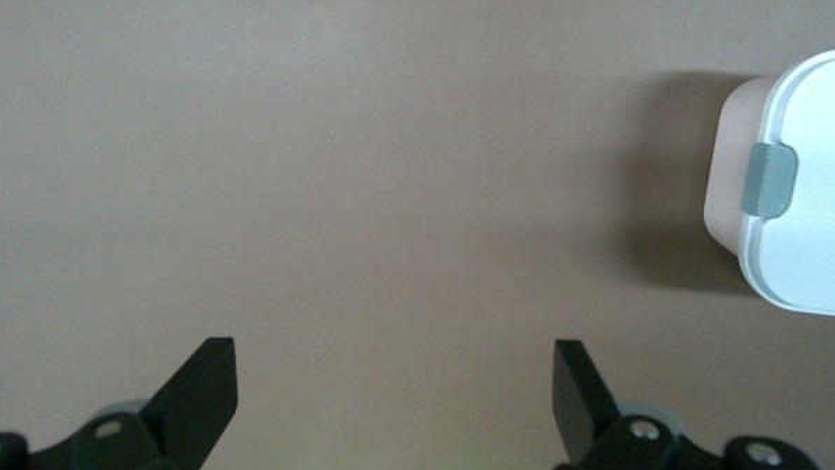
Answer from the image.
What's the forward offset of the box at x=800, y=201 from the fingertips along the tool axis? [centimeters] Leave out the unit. 29
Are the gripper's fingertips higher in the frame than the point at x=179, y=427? yes
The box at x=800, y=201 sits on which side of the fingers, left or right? right
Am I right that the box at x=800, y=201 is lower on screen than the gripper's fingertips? no
